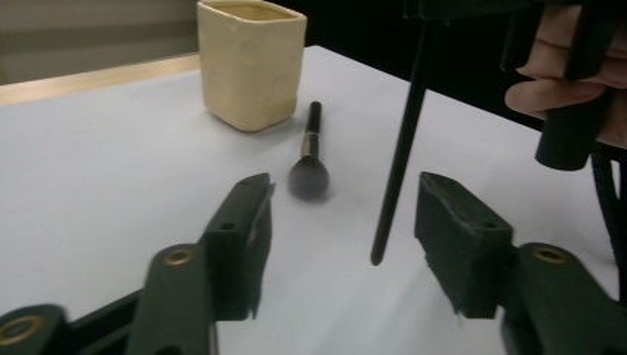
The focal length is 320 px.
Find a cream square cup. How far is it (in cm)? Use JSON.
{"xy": [252, 31], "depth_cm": 25.9}
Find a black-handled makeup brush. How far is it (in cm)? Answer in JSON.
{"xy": [308, 181], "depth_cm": 24.8}
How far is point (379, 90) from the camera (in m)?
0.472
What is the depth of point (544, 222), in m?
0.288
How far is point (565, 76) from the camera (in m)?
0.145
